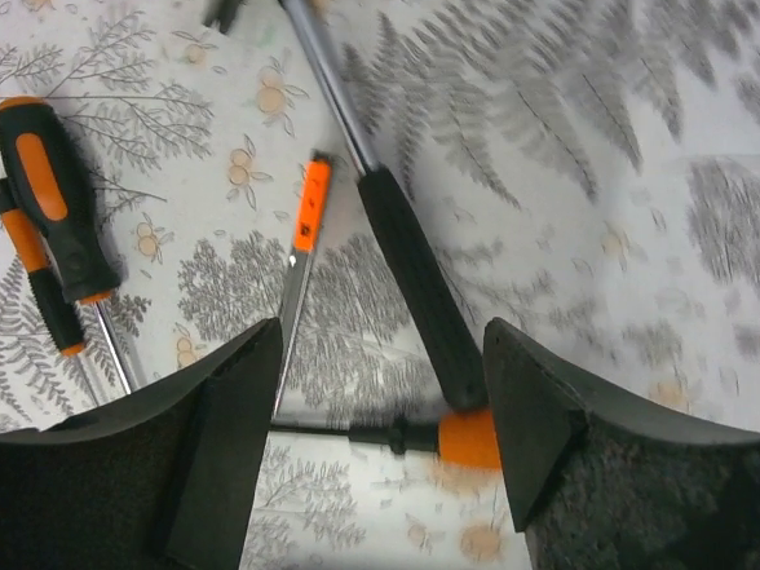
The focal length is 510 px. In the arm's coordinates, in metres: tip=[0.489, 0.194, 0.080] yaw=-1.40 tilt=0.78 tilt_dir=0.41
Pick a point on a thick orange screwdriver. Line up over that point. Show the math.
Thick orange screwdriver: at (49, 181)
Where the gripper would land: (415, 295)
Gap right in the picture ≈ -0.162 m
Gap up in the picture ≈ 0.047 m
Picture right, in the arm's axes = (cos(yaw), sin(yaw)) = (cos(-1.40), sin(-1.40)) = (0.170, -0.985)
Picture up, in the arm's axes = (-sin(yaw), cos(yaw)) = (0.985, 0.170)
Move = gap right × picture right + gap up × picture up = -0.162 × (0.170, -0.985) + 0.047 × (0.985, 0.170) = (0.019, 0.168) m
Goal = tip + move = (0.489, 0.194) + (0.019, 0.168) = (0.508, 0.362) m
Distance to move = √(0.019² + 0.168²) = 0.169 m
Lined up already (within 0.02 m)? 0.169 ≥ 0.02, so no
